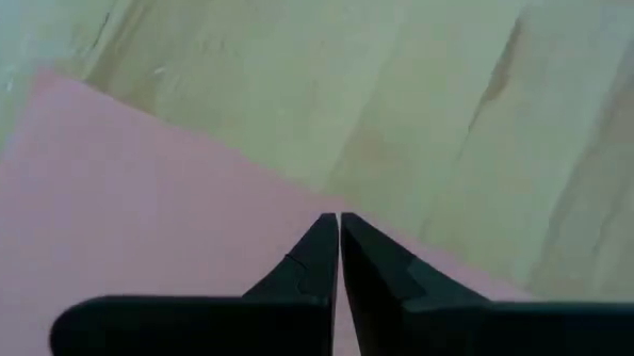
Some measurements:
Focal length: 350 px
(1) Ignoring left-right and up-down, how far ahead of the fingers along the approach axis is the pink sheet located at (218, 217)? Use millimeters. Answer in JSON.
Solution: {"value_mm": 44}
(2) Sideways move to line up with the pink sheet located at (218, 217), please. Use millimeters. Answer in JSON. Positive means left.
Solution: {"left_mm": 46}
